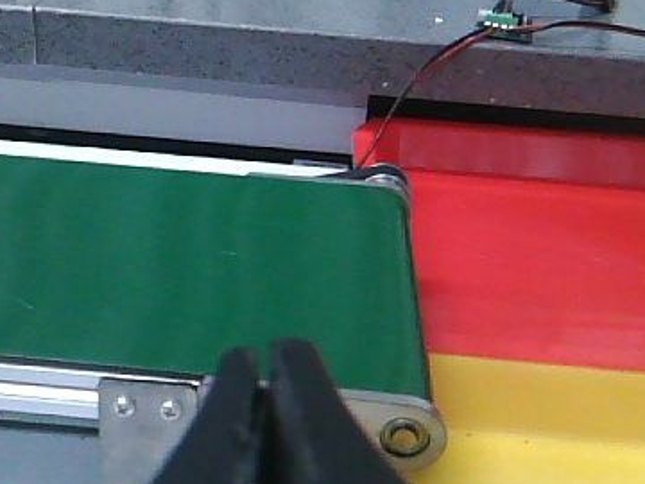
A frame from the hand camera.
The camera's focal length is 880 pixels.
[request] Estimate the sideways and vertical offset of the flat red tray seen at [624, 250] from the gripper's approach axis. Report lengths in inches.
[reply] Move 8 inches to the right and 6 inches down.
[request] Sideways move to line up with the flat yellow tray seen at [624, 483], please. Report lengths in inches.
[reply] Close to 5 inches to the right.
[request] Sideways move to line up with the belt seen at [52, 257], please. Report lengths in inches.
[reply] Close to 3 inches to the left.
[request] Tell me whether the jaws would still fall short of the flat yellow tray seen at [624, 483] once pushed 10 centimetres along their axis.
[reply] yes
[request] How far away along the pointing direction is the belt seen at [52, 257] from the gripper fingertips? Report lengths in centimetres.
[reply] Roughly 22 centimetres ahead of the tips.
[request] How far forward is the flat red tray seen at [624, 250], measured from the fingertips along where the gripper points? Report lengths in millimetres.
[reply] Roughly 370 millimetres ahead of the tips.
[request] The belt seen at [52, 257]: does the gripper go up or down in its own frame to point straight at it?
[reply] To aim directly at the belt seen at [52, 257], the end effector must shift, in its own frame, down.
